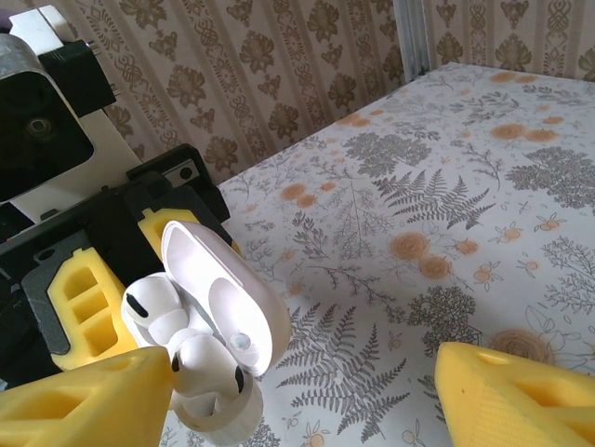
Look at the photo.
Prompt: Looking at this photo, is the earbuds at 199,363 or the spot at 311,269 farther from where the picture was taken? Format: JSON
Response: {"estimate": "spot at 311,269"}

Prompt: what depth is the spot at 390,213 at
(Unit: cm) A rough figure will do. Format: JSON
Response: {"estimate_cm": 44}

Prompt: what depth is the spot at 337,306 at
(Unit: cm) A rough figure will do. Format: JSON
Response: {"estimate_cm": 36}

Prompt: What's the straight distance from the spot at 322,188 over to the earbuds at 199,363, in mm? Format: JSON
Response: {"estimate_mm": 446}

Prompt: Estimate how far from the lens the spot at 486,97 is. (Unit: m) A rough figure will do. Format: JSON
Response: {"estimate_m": 0.57}

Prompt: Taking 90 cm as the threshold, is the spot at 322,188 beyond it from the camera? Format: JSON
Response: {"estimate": false}

